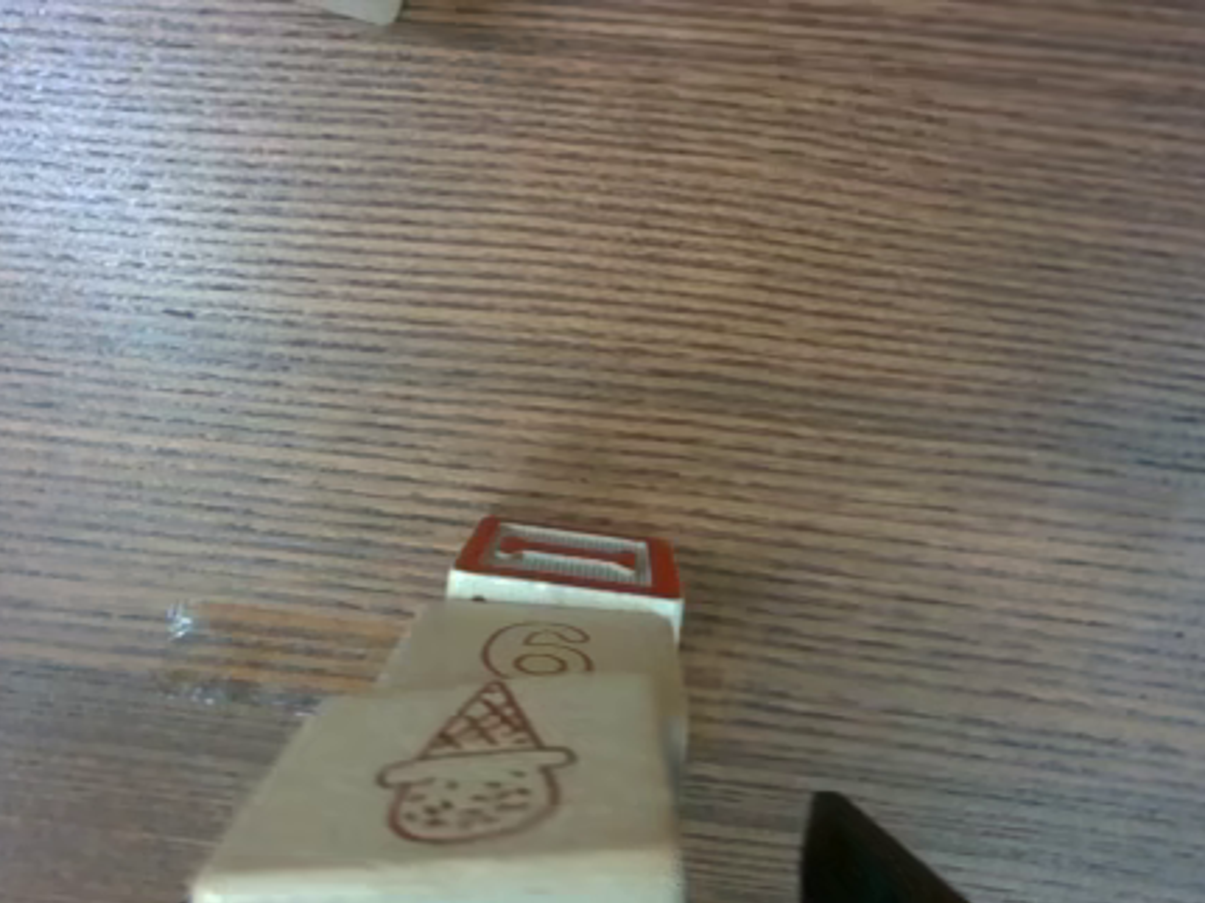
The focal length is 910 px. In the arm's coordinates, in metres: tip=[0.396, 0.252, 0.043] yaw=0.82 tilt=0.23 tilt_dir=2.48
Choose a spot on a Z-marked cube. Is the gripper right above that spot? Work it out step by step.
Z-marked cube: at (443, 870)
Where the gripper would land: (589, 651)
Offset right in the picture: about -0.008 m
Offset up in the picture: about 0.017 m, ignoring height (the point only appears below the landing spot because of the viewpoint)
Picture right, in the arm's axes = (cos(yaw), sin(yaw)) = (cos(0.82), sin(0.82)) = (0.682, 0.731)
Picture up, in the arm's axes = (-sin(yaw), cos(yaw)) = (-0.731, 0.682)
Move = offset right * picture right + offset up * picture up = -0.008 * (0.682, 0.731) + 0.017 * (-0.731, 0.682) = (-0.018, 0.006) m
New position = tip + move = (0.396, 0.252) + (-0.018, 0.006) = (0.378, 0.258) m
Distance to move = sqrt((-0.018)^2 + 0.006^2) = 0.019 m
Lined up (within 0.02 m)? 0.019 < 0.02, so yes
